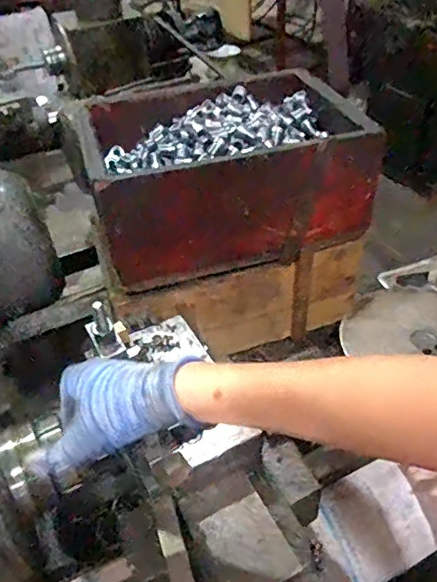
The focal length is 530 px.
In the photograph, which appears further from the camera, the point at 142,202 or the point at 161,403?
the point at 142,202

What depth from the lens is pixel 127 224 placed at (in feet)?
2.002

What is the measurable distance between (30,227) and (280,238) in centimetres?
31.6

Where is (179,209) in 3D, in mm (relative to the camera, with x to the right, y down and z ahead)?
(-45, -95, 621)

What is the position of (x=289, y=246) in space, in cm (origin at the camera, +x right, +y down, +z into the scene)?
(9.3, -5.9, 69.6)

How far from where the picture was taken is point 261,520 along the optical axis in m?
0.446

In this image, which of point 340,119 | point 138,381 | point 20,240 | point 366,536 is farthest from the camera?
point 340,119

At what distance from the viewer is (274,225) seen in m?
0.669

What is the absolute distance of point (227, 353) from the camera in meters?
0.783

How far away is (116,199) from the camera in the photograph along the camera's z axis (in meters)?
0.585

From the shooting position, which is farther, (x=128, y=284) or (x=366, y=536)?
(x=128, y=284)

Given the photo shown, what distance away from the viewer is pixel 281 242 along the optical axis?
687 mm

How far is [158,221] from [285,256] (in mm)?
187

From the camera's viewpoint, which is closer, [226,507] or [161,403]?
[161,403]

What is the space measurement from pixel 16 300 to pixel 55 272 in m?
0.065

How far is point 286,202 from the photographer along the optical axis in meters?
0.650

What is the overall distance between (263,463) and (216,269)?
0.277 m

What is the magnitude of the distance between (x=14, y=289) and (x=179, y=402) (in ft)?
1.269

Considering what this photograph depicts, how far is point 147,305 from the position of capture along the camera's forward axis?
68.1 centimetres

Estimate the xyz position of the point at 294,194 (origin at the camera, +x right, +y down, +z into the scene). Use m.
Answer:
(0.092, -0.118, 0.644)

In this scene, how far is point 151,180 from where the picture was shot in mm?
574

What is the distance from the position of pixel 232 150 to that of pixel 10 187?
0.921 ft

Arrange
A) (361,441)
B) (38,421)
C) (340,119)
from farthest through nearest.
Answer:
(340,119) → (38,421) → (361,441)
